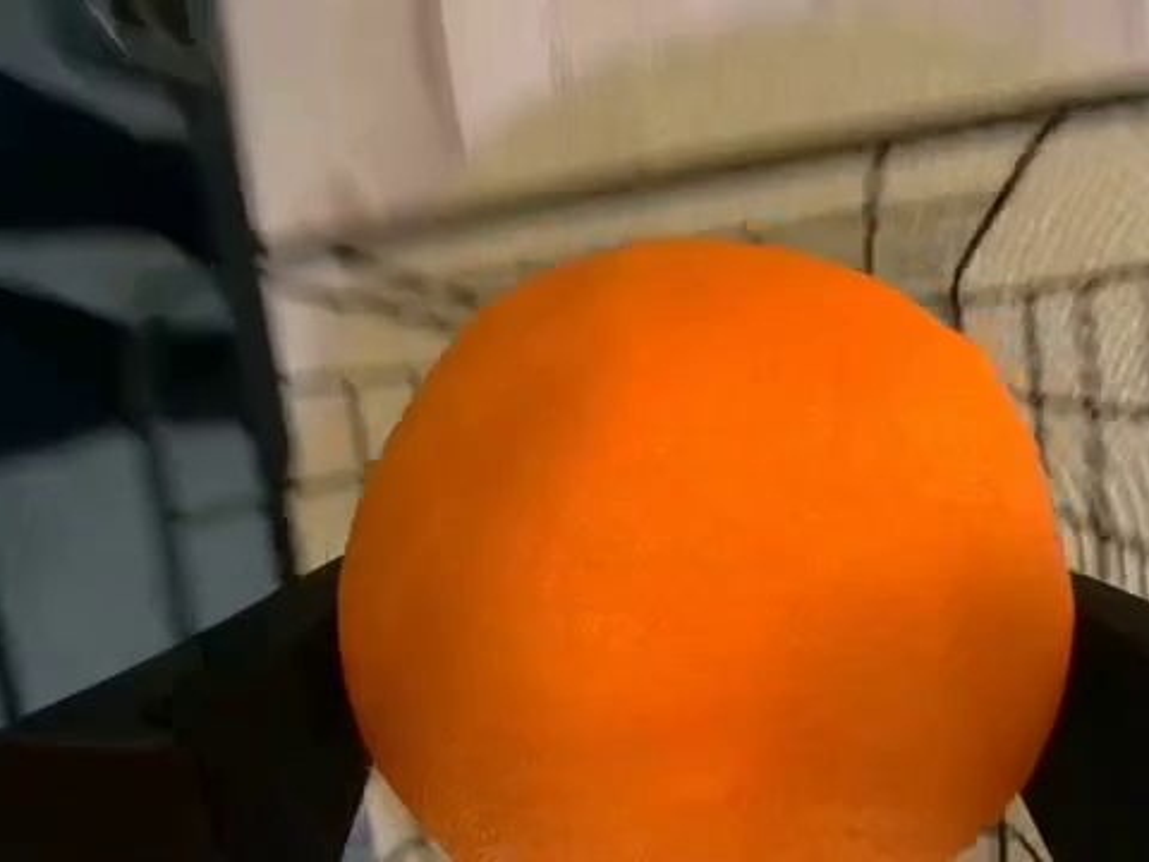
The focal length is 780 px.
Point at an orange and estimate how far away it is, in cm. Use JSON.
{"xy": [704, 551], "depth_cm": 6.7}
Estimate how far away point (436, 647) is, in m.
0.07
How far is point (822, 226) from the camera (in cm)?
24.3
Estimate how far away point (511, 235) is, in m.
0.27
